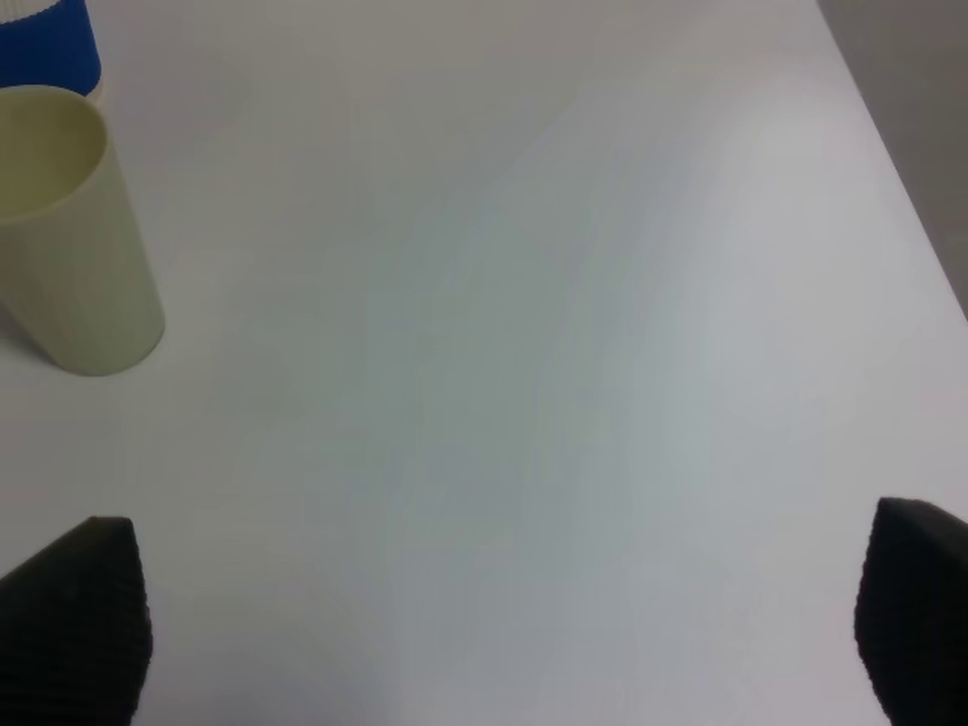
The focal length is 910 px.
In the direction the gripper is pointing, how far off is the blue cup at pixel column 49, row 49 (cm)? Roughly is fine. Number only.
37
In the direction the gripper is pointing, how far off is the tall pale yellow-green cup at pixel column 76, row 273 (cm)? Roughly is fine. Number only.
23
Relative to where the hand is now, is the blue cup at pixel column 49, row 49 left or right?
left
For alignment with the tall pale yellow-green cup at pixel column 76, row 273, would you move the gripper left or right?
left
